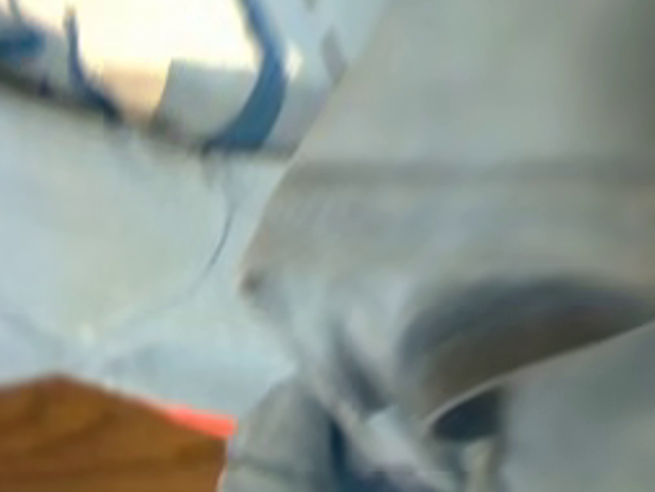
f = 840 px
How far is point (156, 449) from where the picture was taken (millimetres)? Leave out the unit.

276

Give the depth of point (73, 27) relative to the camera. Report lengths in millimetres. Leave out the unit.

201

How far is point (99, 63) from me, looking through this camera (millimetres)? Leave out the unit.

201

If you stretched a string from point (16, 376) straight to point (216, 392), how long would it be (millimetres)? Leave out the unit.

66

how far between point (187, 288) and point (99, 63)
Report lengths in millimetres. Leave out the unit.

53

